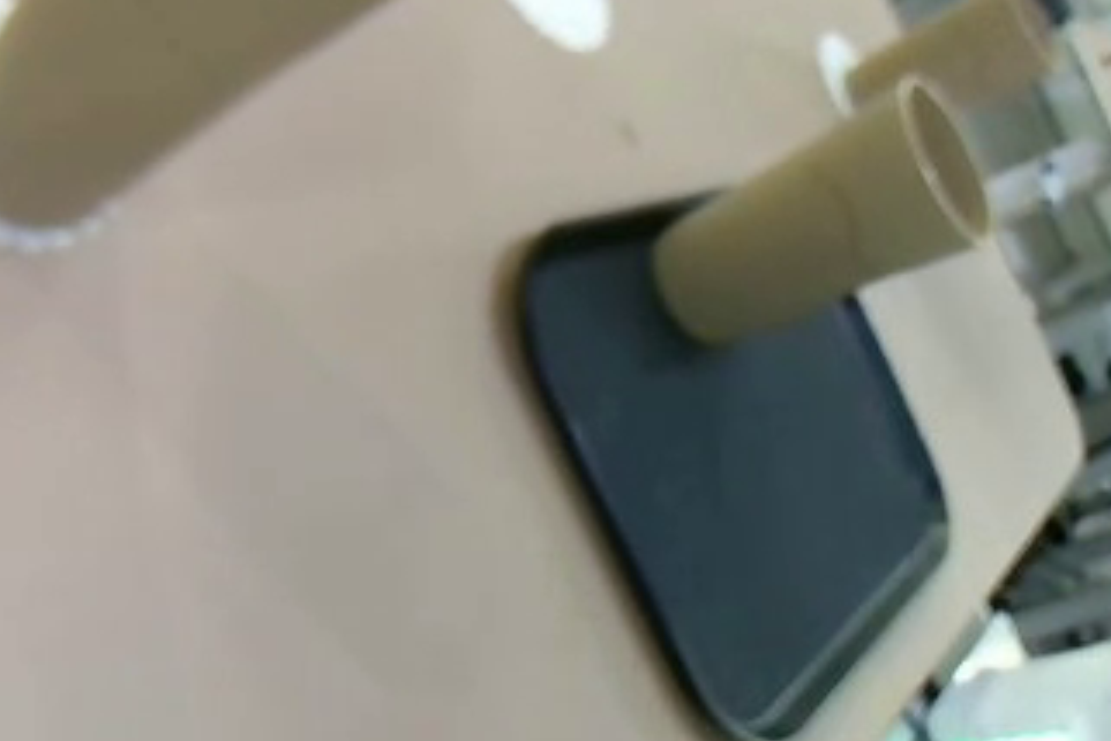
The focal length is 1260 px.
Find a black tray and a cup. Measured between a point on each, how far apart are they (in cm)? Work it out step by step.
Black tray: pixel (759, 476), depth ≈ 66.0 cm
Cup: pixel (880, 199), depth ≈ 55.3 cm
Difference in the image plane ≈ 13.3 cm
Depth difference = 66.0 − 55.3 = 10.7 cm
Distance = √(difference in the image plane² + depth difference²) = √(13.3² + 10.7²) = 17.1 cm
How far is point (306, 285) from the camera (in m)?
0.438
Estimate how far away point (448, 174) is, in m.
0.526
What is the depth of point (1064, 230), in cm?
256.9
